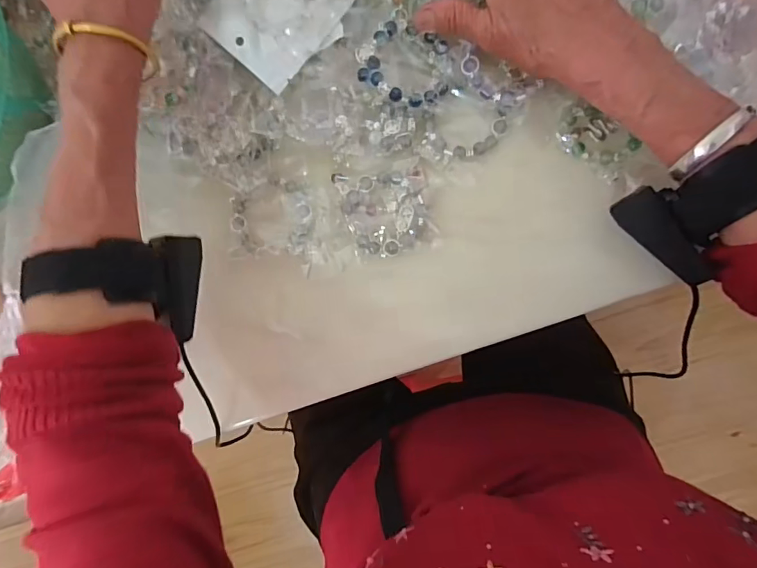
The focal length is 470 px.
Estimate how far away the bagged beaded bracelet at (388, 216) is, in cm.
34.7
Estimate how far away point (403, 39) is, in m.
0.33
